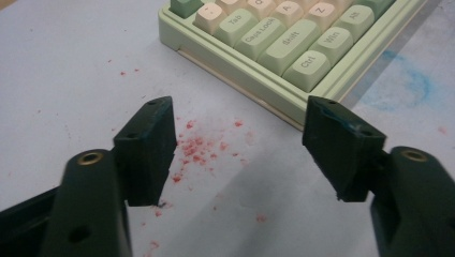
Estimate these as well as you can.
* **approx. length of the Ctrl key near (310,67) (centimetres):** 2
